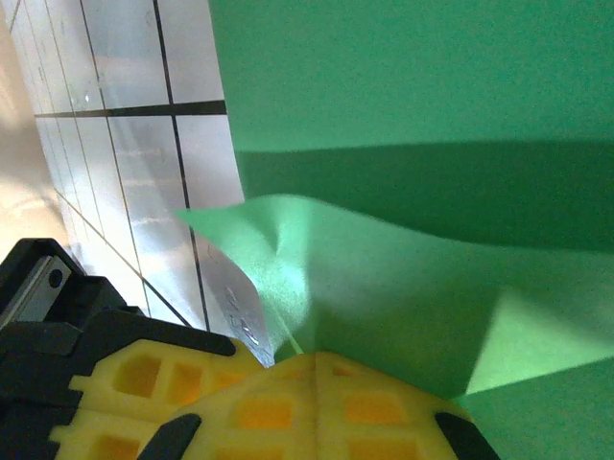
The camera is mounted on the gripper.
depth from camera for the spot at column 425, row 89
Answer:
2.1 inches
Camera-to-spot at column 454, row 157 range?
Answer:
2.1 inches
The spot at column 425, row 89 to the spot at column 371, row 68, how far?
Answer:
0.4 inches
